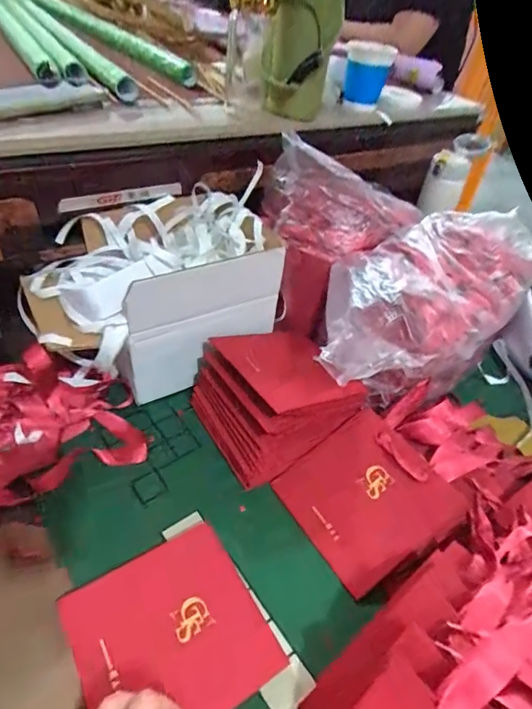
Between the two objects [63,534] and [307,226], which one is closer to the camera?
[63,534]

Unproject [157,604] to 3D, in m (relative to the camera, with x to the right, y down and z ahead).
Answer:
(-0.091, 0.210, 0.379)

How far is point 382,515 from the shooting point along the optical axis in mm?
442

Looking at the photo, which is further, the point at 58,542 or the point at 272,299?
the point at 272,299

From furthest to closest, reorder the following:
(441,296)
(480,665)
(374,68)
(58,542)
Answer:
(374,68)
(441,296)
(58,542)
(480,665)

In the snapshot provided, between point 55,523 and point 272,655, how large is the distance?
9.23 inches

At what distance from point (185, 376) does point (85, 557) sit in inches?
9.86

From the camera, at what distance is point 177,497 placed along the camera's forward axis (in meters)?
0.466

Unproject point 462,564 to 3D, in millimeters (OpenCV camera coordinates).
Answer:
(167, 178, 380)

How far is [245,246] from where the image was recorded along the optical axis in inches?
20.69

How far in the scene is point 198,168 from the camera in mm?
560

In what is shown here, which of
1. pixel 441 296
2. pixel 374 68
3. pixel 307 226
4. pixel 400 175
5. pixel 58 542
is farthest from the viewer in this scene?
pixel 400 175

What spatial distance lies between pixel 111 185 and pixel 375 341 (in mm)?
359

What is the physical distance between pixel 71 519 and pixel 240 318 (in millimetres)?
283

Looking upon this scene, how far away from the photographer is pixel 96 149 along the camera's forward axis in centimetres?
48.3

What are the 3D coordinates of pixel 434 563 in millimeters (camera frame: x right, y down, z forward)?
(144, 179, 382)

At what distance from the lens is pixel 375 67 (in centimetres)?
63.8

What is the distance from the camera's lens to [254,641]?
1.207ft

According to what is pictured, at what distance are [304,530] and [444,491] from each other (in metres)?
0.143

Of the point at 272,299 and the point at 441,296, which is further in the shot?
the point at 272,299

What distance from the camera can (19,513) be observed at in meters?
0.437

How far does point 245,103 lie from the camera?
597 millimetres

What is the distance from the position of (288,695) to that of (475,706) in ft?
0.470
